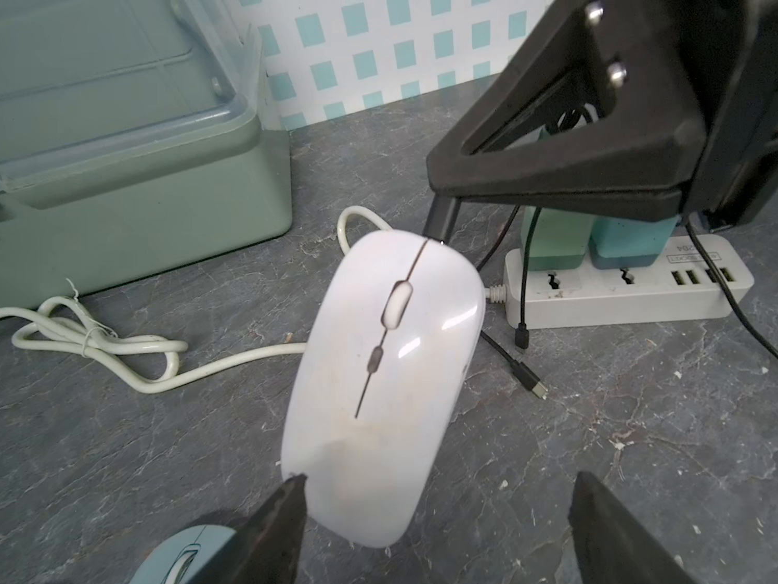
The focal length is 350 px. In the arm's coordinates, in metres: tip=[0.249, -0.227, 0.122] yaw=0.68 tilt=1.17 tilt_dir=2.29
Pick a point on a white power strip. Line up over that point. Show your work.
White power strip: pixel (584, 295)
Spot straight below the gripper: (456, 554)
Error right in the image ~ 0.092 m
Error up in the image ~ 0.129 m
Image right, in the arm's axes = (cos(yaw), sin(yaw)) = (cos(0.68), sin(0.68)) = (0.778, 0.629)
Image up, in the arm's axes = (-sin(yaw), cos(yaw)) = (-0.629, 0.778)
Move = error right * image right + error up * image up = 0.092 * (0.778, 0.629) + 0.129 * (-0.629, 0.778) = (-0.010, 0.158) m
Goal = tip + move = (0.249, -0.227) + (-0.010, 0.158) = (0.239, -0.069) m
Length of the move = sqrt((-0.010)**2 + 0.158**2) = 0.158 m
Lined up before moving (within 0.02 m)? 0.158 >= 0.02, so no
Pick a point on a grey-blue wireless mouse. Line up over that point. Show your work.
Grey-blue wireless mouse: pixel (182, 554)
Spot straight below the gripper: (456, 554)
Error right in the image ~ -0.136 m
Error up in the image ~ 0.001 m
Image right, in the arm's axes = (cos(yaw), sin(yaw)) = (cos(0.68), sin(0.68)) = (0.778, 0.629)
Image up, in the arm's axes = (-sin(yaw), cos(yaw)) = (-0.629, 0.778)
Move = error right * image right + error up * image up = -0.136 * (0.778, 0.629) + 0.001 * (-0.629, 0.778) = (-0.106, -0.085) m
Goal = tip + move = (0.249, -0.227) + (-0.106, -0.085) = (0.143, -0.312) m
Length of the move = sqrt((-0.106)**2 + (-0.085)**2) = 0.136 m
Lined up before moving (within 0.02 m)? 0.136 >= 0.02, so no
